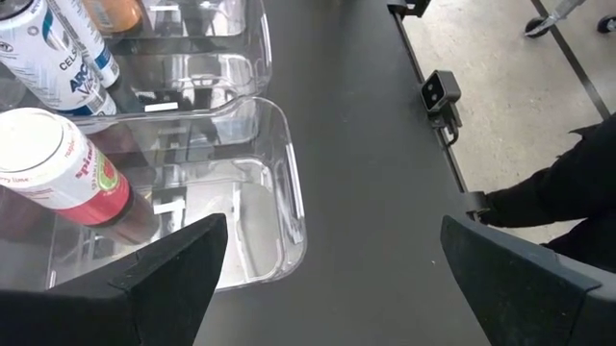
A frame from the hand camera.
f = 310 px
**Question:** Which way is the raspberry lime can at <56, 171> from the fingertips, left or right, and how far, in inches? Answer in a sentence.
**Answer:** The lateral shift required before the jaws line up with the raspberry lime can at <56, 171> is 7.8 in left.

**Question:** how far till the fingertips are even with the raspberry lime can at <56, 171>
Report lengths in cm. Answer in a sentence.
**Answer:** In the gripper's forward direction, the gap from the tips to the raspberry lime can at <56, 171> measures 11.8 cm.

